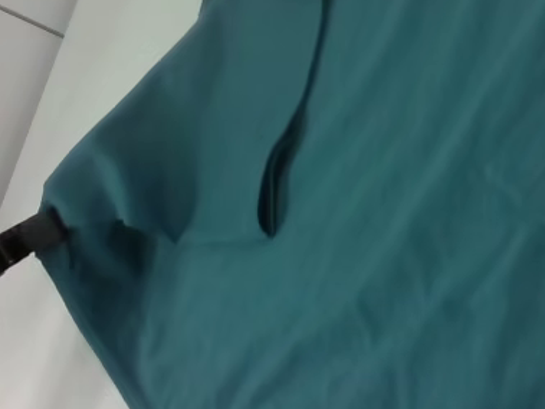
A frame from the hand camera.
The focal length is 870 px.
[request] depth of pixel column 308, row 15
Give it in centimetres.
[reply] 42.8 cm
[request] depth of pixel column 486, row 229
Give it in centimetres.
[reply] 28.2 cm
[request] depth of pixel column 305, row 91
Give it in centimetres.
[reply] 41.2 cm
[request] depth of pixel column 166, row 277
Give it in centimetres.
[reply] 47.7 cm
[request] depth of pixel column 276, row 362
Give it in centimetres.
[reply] 36.3 cm
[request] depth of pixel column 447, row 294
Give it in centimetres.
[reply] 28.8 cm
